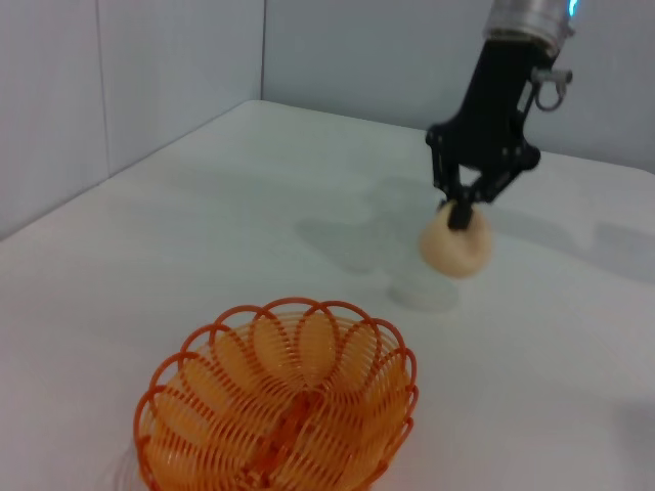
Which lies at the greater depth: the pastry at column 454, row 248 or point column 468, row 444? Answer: the pastry at column 454, row 248
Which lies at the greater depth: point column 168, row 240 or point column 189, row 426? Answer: point column 168, row 240
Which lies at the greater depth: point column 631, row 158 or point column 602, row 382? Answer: point column 631, row 158
